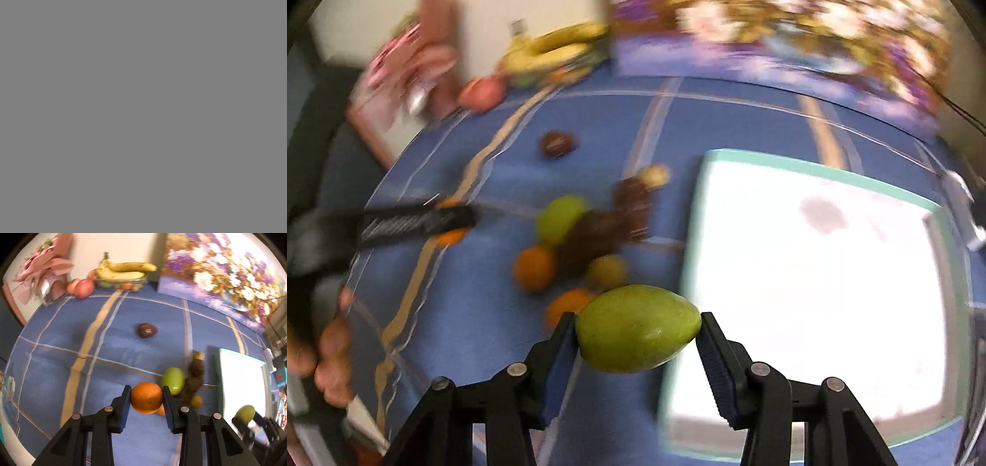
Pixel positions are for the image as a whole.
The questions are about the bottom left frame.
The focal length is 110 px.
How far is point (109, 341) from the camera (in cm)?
23.2
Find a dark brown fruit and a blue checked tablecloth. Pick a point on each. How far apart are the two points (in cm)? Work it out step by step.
Dark brown fruit: pixel (146, 329), depth ≈ 22.7 cm
Blue checked tablecloth: pixel (107, 358), depth ≈ 21.5 cm
Gap across the image ≈ 10.0 cm
Depth gap = 22.7 - 21.5 = 1.2 cm
Distance = √(gap across the image² + depth gap²) = √(10.0² + 1.2²) = 10.1 cm
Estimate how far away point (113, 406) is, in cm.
8.3
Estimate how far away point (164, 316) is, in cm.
27.9
